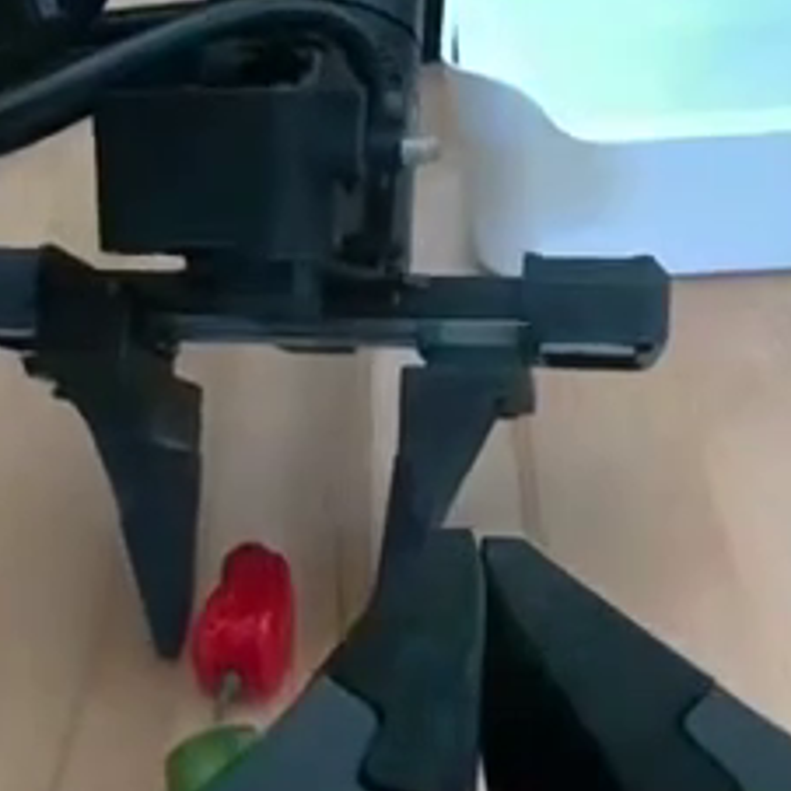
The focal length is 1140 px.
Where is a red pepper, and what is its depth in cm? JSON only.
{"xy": [246, 624], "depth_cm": 26.4}
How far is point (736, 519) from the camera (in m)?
0.304
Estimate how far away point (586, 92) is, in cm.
47.5
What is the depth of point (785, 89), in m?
0.475
